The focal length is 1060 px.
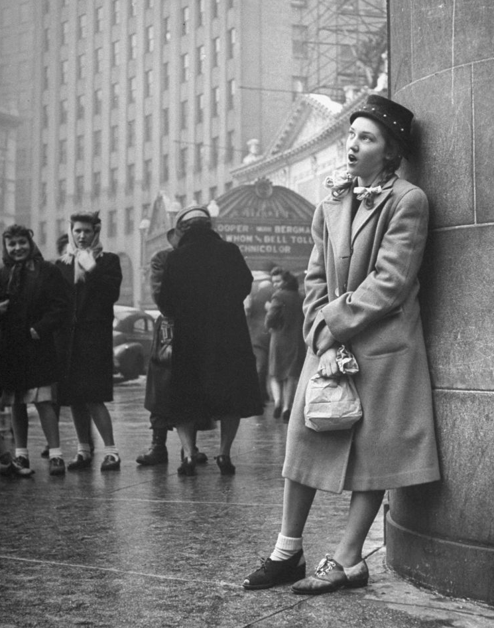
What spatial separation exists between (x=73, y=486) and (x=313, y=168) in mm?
36489

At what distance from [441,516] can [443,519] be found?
0.04 ft

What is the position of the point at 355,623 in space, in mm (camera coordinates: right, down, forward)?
(347, 994, 3394)

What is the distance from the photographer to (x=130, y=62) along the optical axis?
6224cm

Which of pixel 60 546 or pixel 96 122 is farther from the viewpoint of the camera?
pixel 96 122

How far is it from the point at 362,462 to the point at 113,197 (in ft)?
204

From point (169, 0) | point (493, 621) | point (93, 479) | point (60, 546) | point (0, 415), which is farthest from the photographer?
point (169, 0)

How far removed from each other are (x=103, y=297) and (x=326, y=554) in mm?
3662

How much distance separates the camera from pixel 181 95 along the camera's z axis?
60.3 m

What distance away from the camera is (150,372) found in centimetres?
779

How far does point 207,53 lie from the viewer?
5896 centimetres

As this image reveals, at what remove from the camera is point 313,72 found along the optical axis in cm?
4670

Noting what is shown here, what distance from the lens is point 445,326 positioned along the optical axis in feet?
12.7

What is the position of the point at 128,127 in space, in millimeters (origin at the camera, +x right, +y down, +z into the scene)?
(-7055, -11056, 62948)

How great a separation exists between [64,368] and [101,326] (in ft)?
1.43

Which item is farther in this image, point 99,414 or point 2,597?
point 99,414

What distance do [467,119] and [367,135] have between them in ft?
1.19

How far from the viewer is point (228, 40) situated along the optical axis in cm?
5805

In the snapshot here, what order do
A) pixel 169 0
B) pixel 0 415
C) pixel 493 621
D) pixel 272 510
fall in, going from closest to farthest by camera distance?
pixel 493 621, pixel 272 510, pixel 0 415, pixel 169 0

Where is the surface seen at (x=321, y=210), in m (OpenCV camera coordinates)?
(0.29, -0.40, 4.07)

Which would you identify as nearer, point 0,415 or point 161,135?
point 0,415

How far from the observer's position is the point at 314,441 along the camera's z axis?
385cm

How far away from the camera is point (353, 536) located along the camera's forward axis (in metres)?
3.88
